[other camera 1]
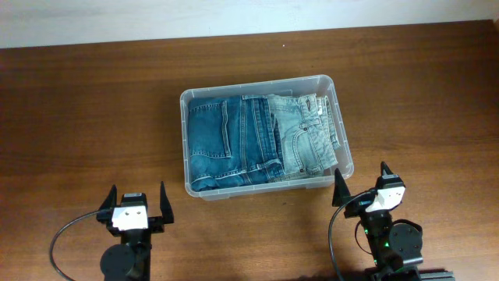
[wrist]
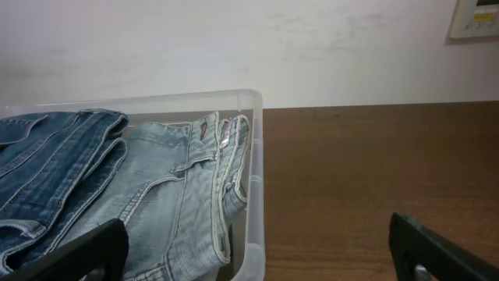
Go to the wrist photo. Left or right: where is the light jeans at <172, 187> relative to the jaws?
The answer is left.
